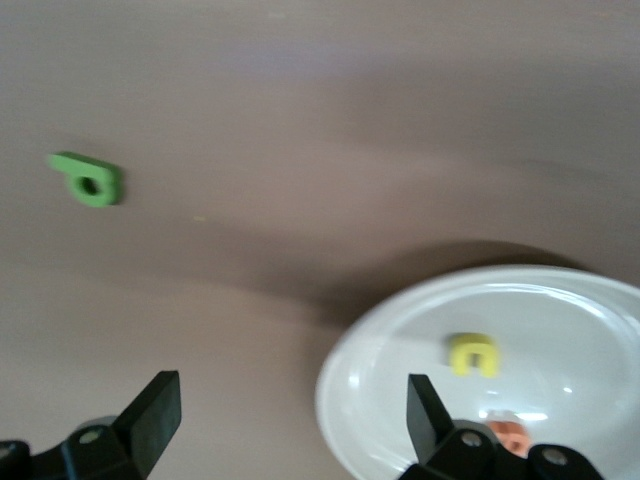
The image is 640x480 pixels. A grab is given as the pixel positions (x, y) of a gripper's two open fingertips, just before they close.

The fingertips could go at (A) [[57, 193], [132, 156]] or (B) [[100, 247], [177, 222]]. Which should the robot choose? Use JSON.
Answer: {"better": "A", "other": "misses"}

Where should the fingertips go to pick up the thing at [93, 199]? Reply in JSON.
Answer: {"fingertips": [[54, 128], [117, 222]]}

